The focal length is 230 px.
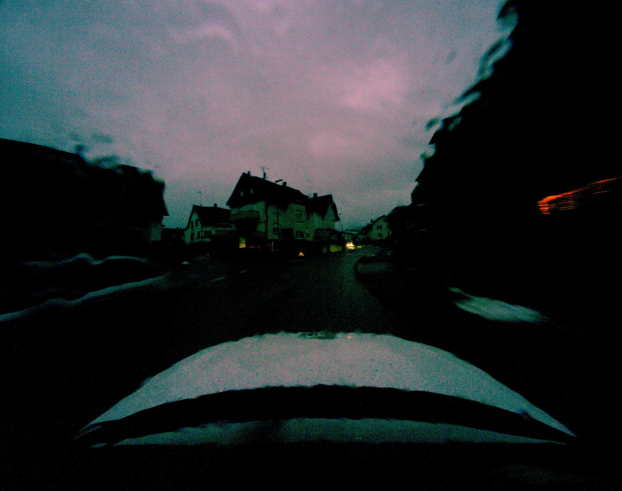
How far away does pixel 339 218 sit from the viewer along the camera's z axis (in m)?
58.0

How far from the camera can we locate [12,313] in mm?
2383

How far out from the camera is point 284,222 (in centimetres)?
3380

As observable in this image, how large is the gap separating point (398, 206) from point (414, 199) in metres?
19.1

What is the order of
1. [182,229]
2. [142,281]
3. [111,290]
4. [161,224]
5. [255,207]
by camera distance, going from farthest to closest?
1. [182,229]
2. [255,207]
3. [161,224]
4. [142,281]
5. [111,290]

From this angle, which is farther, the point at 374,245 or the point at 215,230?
the point at 374,245

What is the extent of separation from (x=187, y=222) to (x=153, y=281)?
53149 mm

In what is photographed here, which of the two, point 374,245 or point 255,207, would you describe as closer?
point 255,207

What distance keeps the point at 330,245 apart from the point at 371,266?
28922mm

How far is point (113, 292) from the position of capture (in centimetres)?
350

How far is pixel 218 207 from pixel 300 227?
2832 centimetres

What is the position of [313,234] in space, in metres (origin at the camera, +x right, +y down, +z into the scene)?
(-0.23, -1.67, 39.62)

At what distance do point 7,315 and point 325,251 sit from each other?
37.1 metres

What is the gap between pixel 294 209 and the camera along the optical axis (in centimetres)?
3364

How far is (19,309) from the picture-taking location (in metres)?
2.44

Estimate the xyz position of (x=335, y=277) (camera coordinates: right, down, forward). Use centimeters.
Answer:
(92, 152, 1083)

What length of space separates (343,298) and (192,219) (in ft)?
168

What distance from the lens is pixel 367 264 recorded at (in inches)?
594

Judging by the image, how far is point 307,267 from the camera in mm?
14852

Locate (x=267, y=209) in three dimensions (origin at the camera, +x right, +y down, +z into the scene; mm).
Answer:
(-6410, -4565, 31431)

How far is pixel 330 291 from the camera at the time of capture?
24.9ft

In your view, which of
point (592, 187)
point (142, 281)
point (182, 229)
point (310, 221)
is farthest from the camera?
point (182, 229)

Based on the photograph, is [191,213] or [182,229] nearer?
[191,213]
